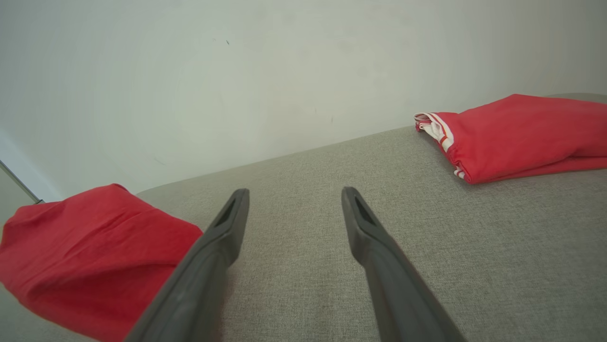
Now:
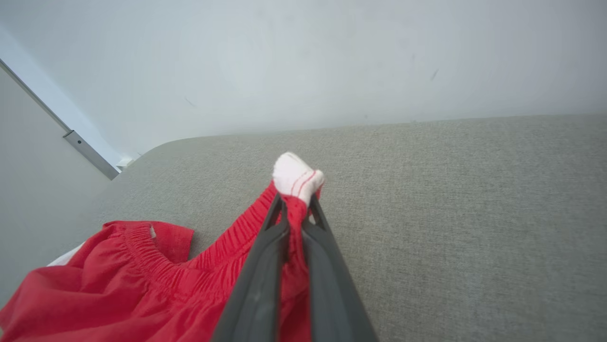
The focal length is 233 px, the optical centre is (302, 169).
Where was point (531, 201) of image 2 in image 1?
[357, 164]
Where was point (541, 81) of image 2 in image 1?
[393, 113]
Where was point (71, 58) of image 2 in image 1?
[50, 134]
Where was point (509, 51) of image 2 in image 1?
[368, 98]
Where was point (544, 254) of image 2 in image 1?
[356, 182]
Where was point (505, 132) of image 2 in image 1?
[359, 140]
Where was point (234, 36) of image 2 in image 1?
[194, 107]
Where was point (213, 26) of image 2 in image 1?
[178, 101]
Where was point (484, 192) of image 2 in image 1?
[338, 166]
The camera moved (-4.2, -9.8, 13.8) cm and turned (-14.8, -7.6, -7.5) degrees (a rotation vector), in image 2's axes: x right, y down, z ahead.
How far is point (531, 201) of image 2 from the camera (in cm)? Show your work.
In image 1: (357, 164)
Lens distortion: too large to triangulate
Depth ≈ 16.2 cm
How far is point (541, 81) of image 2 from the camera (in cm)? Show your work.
In image 1: (393, 113)
Lens distortion: too large to triangulate
Depth ≈ 31.2 cm
